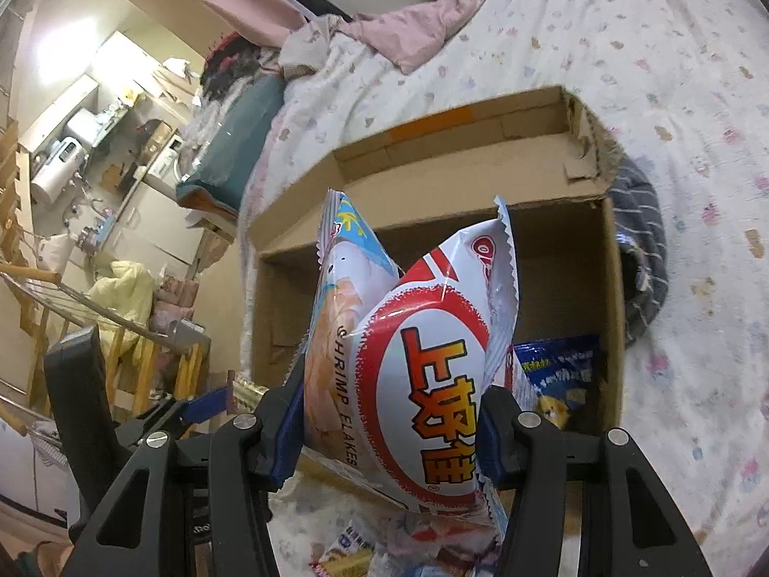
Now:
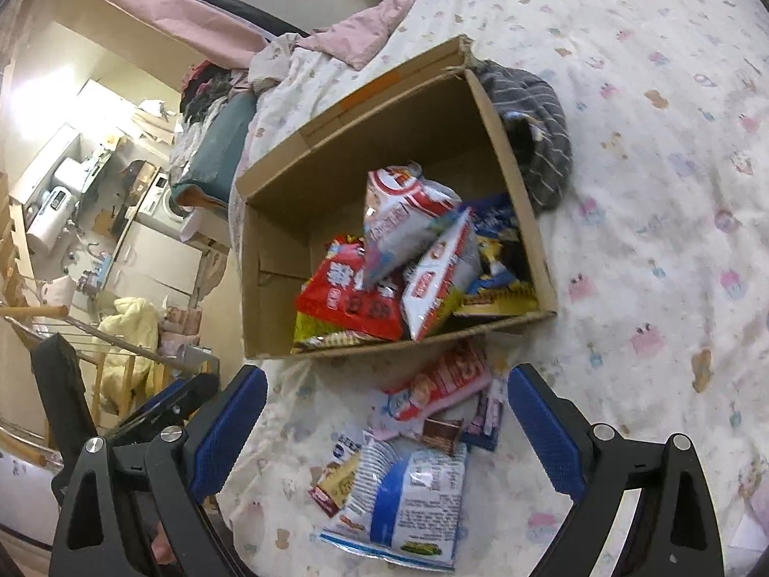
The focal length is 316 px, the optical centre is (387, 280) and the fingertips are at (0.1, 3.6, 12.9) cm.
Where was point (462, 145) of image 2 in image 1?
[545, 248]
